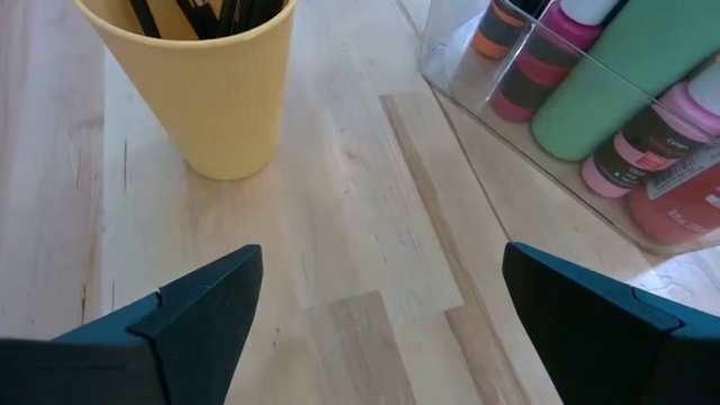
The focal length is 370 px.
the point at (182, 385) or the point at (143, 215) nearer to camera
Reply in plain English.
The point at (182, 385) sits closer.
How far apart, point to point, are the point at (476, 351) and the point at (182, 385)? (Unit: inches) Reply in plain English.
About 6.4 inches, straight-line.
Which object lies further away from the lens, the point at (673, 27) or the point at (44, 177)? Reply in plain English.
The point at (44, 177) is more distant.
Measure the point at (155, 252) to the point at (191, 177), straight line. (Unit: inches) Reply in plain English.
Close to 1.9 inches.
